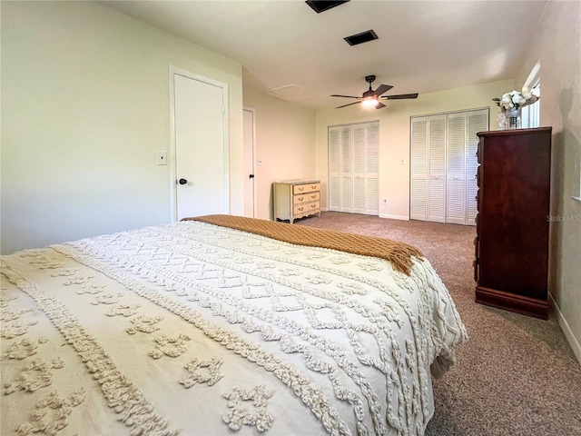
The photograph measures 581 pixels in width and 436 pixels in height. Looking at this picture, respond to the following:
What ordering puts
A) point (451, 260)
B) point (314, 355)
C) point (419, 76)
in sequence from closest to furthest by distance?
point (314, 355) < point (451, 260) < point (419, 76)

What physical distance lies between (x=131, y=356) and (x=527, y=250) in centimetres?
260

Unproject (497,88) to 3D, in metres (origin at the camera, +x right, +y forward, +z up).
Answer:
(3.35, 4.76, 2.09)

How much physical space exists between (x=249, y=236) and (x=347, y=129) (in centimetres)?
560

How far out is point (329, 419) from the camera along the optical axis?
52 cm

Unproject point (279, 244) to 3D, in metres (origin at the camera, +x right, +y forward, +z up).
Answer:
(-0.06, 1.43, -0.13)

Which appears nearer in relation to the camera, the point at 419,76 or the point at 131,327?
the point at 131,327

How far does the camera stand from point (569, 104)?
191cm

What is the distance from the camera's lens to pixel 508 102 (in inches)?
94.7

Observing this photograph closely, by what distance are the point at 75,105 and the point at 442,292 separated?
286cm

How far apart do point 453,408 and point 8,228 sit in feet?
9.57

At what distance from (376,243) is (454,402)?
2.72ft

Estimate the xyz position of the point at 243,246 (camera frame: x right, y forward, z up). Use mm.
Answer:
(-222, 1397, -136)

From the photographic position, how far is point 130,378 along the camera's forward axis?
1.76 ft

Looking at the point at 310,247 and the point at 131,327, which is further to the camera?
the point at 310,247

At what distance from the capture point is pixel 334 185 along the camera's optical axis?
273 inches

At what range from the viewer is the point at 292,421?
1.62ft

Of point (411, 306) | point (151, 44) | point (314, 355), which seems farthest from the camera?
point (151, 44)

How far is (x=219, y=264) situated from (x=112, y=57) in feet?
8.12

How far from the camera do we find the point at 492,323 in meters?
2.05

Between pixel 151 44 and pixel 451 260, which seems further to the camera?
pixel 451 260

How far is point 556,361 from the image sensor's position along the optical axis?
1637 millimetres

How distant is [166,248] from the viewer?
1.37m
